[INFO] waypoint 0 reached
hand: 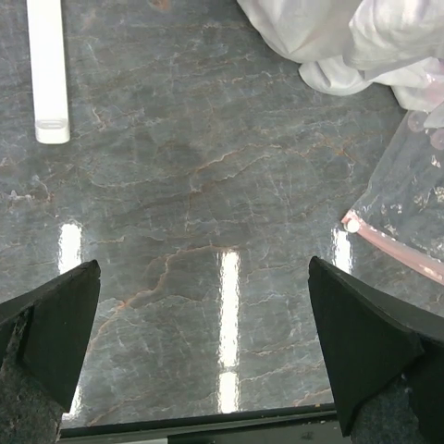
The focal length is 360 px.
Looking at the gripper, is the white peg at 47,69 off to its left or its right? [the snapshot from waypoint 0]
left

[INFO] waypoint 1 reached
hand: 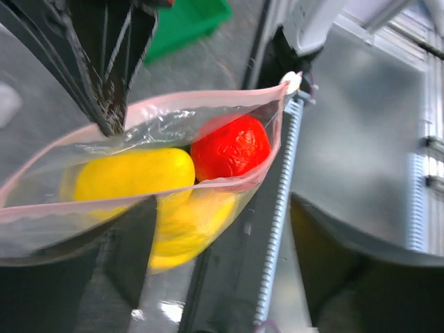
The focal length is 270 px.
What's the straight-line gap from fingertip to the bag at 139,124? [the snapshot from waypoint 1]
approximately 3.4 inches

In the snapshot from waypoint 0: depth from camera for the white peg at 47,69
approximately 13.1 inches

